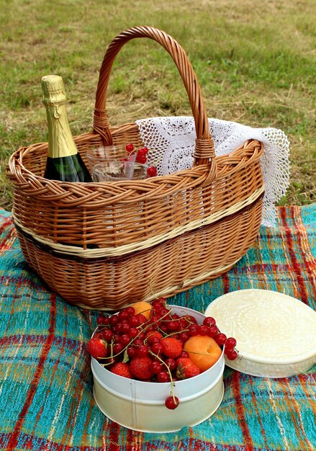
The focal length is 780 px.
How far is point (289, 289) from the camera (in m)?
1.350
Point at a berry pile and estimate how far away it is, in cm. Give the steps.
Position in the image: (157, 344)
Endpoints: (91, 339), (235, 349)
Size in the image = sqrt((235 - 91)^2 + (349 - 339)^2) = 144 px
Real size ≈ 19.5 cm
Depth = focal length * real size / size in the image = 780 * 19.5 / 144 = 105.6 cm
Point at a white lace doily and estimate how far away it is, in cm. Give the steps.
Position in the image: (225, 140)
Endpoints: (139, 127), (289, 171)
Size in the image = sqrt((289 - 139)^2 + (171 - 127)^2) = 156 px
Real size ≈ 29.6 cm
Depth = focal length * real size / size in the image = 780 * 29.6 / 156 = 148.0 cm
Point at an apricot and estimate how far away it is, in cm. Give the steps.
Position in the image: (202, 351)
Endpoints: (188, 338), (215, 362)
Size in the image = sqrt((215 - 188)^2 + (362 - 338)^2) = 36 px
Real size ≈ 4.9 cm
Depth = focal length * real size / size in the image = 780 * 4.9 / 36 = 106.2 cm
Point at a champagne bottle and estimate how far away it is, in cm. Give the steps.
Position in the image: (60, 135)
Endpoints: (49, 75), (69, 181)
Size in the image = sqrt((69 - 49)^2 + (181 - 75)^2) = 108 px
Real size ≈ 16.9 cm
Depth = focal length * real size / size in the image = 780 * 16.9 / 108 = 122.1 cm
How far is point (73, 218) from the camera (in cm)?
111.5
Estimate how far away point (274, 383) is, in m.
1.116
